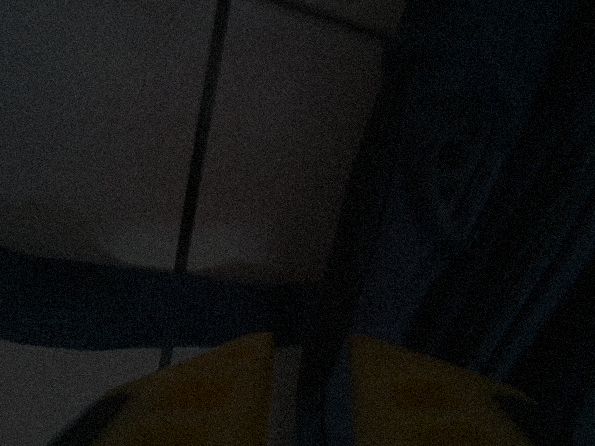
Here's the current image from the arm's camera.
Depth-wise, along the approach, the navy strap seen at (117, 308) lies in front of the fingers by 24 mm.
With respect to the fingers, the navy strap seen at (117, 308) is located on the left.
